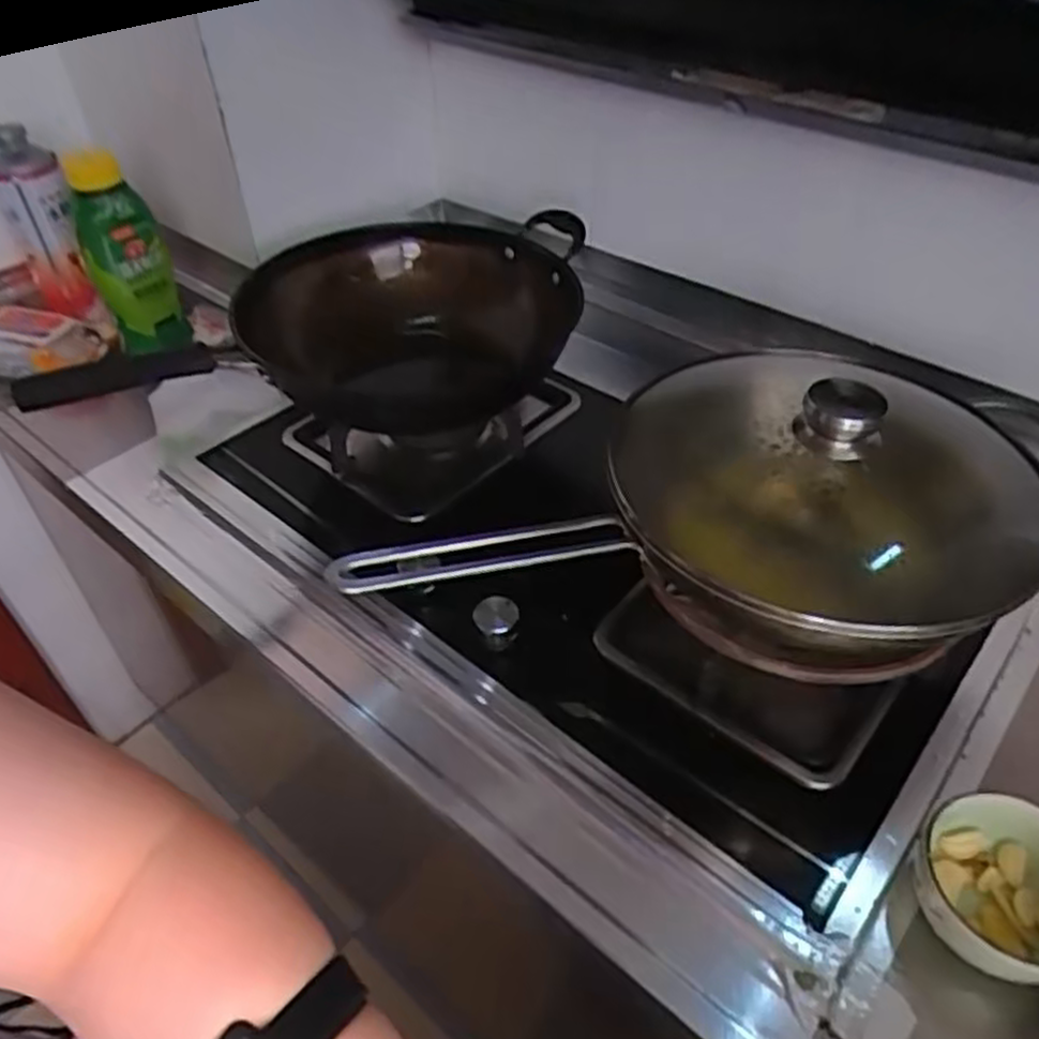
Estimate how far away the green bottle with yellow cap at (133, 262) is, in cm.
92.6
